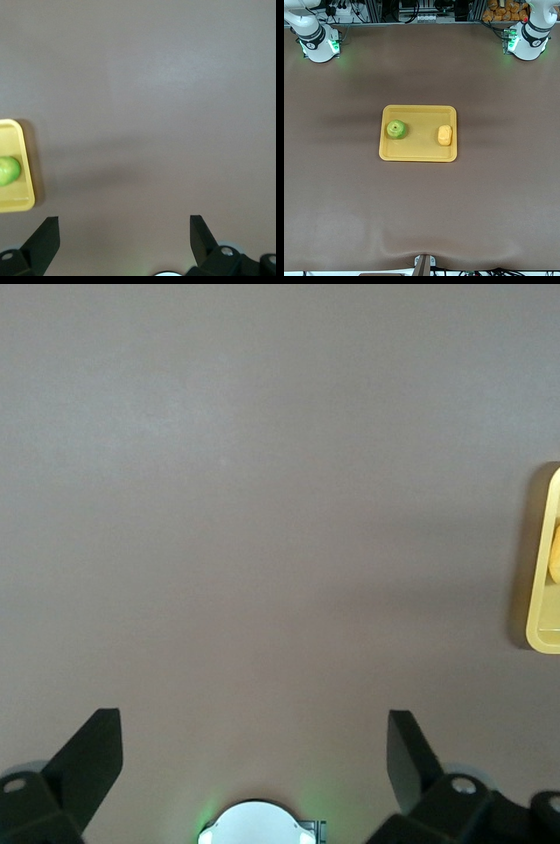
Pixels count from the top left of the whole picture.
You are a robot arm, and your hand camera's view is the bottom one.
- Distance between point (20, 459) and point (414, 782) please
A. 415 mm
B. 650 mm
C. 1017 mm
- B
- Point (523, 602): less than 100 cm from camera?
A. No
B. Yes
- B
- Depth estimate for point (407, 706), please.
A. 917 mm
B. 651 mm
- B
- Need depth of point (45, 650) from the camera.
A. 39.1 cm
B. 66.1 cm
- B
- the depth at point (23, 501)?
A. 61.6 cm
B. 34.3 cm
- A
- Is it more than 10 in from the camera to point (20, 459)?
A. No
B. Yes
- B
